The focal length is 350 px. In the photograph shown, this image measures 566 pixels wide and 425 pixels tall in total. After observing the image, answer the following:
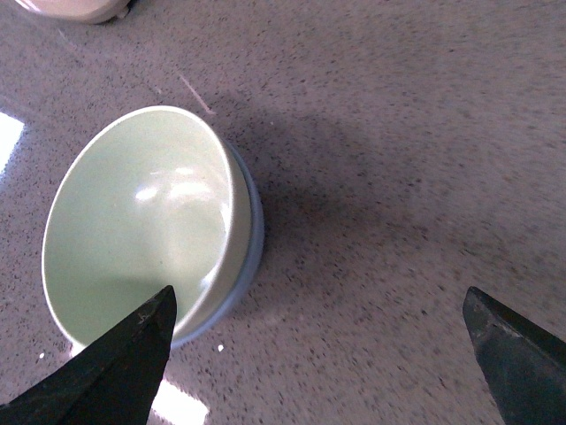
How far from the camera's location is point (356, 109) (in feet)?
0.793

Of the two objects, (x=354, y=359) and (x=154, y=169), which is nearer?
(x=354, y=359)

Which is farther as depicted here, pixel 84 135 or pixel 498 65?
pixel 84 135

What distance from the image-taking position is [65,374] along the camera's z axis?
66 mm

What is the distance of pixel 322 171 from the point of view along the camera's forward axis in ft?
0.784

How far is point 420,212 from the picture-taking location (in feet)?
0.699

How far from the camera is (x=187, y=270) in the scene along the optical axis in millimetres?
248

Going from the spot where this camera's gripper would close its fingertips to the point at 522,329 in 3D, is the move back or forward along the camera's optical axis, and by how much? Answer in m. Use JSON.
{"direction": "back", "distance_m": 0.020}

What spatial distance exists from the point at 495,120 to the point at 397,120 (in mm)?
57

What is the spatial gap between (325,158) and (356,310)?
0.334ft

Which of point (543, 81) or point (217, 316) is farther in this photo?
point (543, 81)

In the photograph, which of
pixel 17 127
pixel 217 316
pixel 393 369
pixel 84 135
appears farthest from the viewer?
pixel 17 127

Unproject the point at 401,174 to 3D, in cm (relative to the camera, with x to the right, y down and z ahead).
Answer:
(7.4, -2.6, 22.2)

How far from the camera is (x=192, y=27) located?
0.307m

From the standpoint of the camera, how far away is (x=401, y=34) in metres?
0.244

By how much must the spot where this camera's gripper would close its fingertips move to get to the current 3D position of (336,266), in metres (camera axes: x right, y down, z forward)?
(0.025, 0.008, 0.121)

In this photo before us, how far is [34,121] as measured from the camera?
0.343 m

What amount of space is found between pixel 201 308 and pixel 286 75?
187 mm

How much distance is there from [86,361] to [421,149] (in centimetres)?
21.1

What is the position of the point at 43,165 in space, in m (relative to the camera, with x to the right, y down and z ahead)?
(-0.223, -0.048, 0.325)

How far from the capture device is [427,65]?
0.233m

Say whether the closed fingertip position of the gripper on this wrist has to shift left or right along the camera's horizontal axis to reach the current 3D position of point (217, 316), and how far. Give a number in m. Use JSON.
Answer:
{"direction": "left", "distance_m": 0.041}

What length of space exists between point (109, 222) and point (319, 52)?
0.194 meters

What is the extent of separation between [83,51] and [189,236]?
238 millimetres

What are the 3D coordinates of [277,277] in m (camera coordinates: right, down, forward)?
(-0.004, 0.040, 0.232)

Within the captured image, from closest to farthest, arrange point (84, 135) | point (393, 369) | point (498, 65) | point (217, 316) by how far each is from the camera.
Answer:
point (217, 316), point (393, 369), point (498, 65), point (84, 135)

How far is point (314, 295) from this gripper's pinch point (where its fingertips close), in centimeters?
12.5
